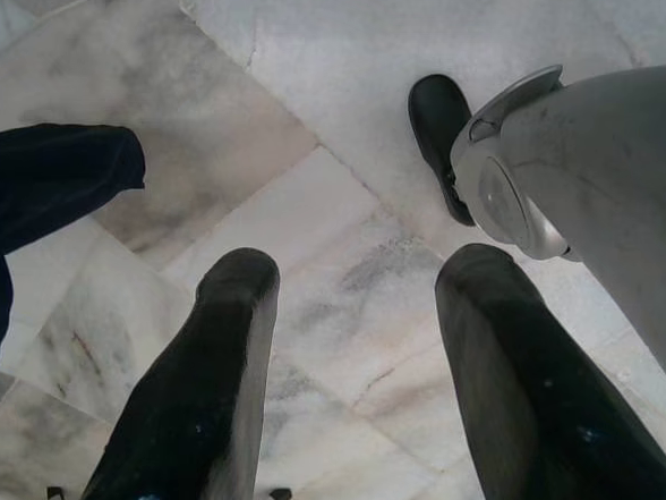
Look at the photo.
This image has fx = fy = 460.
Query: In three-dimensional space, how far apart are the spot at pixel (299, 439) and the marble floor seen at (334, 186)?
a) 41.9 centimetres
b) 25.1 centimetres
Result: a)
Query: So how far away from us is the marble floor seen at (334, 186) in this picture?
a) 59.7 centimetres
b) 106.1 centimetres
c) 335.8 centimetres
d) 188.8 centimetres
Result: a)
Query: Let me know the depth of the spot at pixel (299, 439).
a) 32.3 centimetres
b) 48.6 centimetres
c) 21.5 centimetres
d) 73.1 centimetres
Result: d)
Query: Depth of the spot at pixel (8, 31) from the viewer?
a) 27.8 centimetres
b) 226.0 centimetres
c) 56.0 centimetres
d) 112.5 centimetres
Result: c)
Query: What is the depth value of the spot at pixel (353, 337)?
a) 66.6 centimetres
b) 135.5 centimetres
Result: a)
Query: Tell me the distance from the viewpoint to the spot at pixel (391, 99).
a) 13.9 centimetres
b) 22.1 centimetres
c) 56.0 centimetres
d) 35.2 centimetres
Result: c)
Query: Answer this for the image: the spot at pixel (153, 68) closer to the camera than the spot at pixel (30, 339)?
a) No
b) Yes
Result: b)
